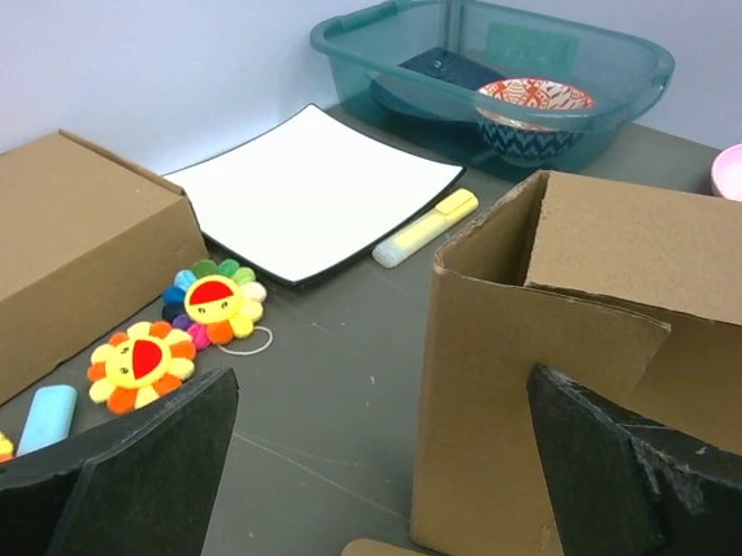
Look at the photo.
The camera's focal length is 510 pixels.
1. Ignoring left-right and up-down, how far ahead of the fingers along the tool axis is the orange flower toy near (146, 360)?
0.100 meters
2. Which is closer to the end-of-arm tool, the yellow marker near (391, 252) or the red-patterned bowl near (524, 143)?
The yellow marker
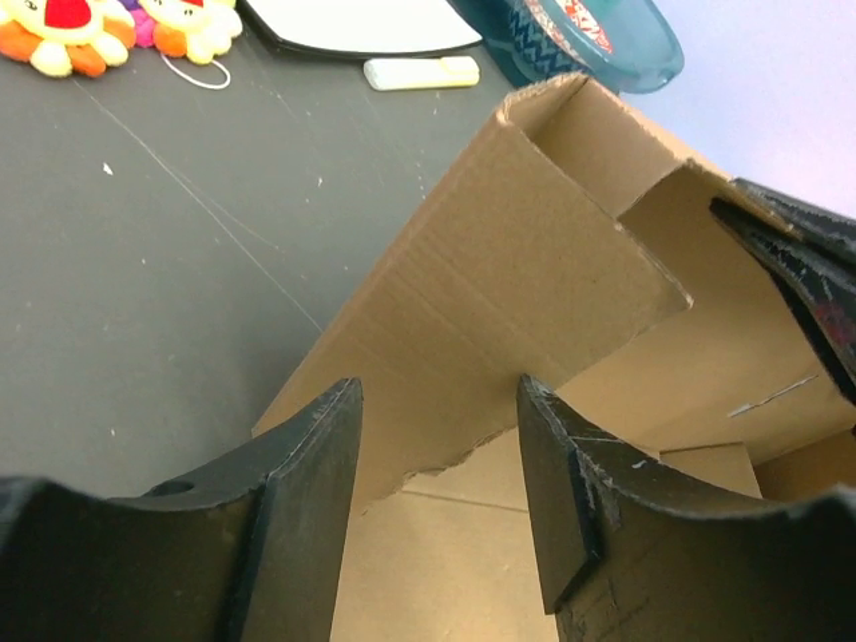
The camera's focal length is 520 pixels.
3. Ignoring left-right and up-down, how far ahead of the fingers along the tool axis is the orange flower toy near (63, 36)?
0.182 meters
